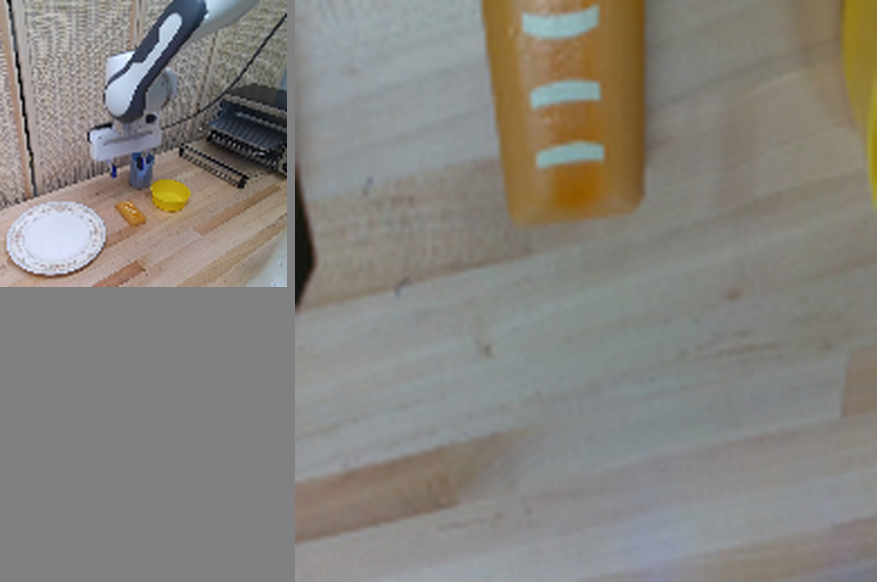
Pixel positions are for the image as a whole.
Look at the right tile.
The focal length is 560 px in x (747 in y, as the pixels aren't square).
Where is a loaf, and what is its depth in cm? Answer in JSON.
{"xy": [578, 107], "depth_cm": 17.4}
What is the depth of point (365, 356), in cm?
25.0
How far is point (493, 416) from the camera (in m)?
0.27
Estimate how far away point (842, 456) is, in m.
0.31
